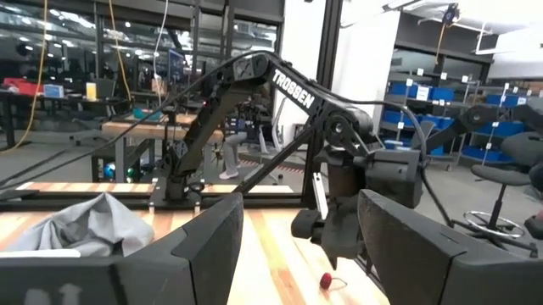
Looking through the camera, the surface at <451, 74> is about 5.3 meters away.
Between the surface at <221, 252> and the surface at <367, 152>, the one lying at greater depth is the surface at <367, 152>.
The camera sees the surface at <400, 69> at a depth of 5.1 meters.
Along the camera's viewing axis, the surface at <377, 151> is 0.4 meters out.
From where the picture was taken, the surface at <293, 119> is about 5.4 meters away.
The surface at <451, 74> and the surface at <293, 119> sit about 3.2 meters from each other.
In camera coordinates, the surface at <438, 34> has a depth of 5.2 meters.
